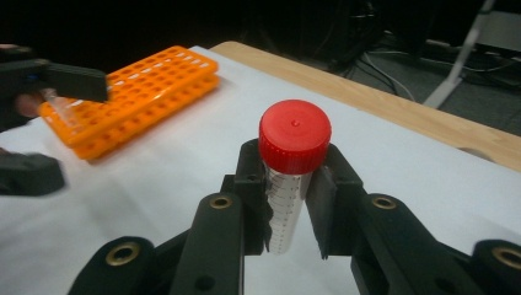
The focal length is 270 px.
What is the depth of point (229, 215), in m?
0.06
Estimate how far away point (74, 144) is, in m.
0.32
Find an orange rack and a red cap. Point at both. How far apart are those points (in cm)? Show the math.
Orange rack: pixel (164, 82), depth ≈ 39.8 cm
Red cap: pixel (295, 125), depth ≈ 7.9 cm
Gap across the image ≈ 17.8 cm
Depth gap = 39.8 − 7.9 = 31.9 cm
Straight-line distance = √(gap across the image² + depth gap²) = √(17.8² + 31.9²) = 36.5 cm
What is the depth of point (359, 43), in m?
1.70
